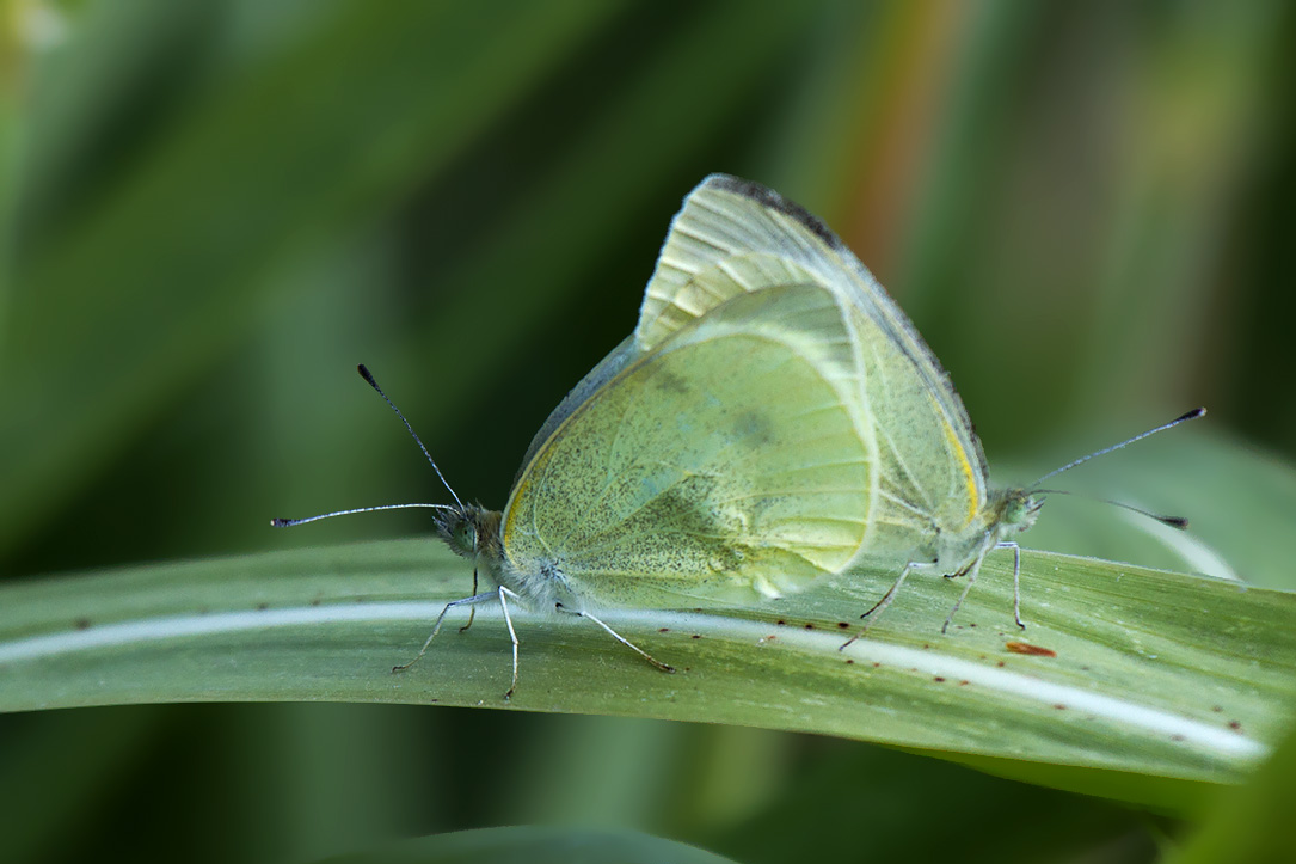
In camera coordinates, the butterfly near [686, 473] has a depth of 76 millimeters.
Looking through the camera, the surface at [375, 61] is about 86 millimeters away.
The distance from the camera to the surface at [425, 8] is 85 millimeters.
Measured from the camera, the surface at [410, 87] is 86 millimeters away.
From where the picture was taken, the surface at [262, 656] is about 63 millimeters away.
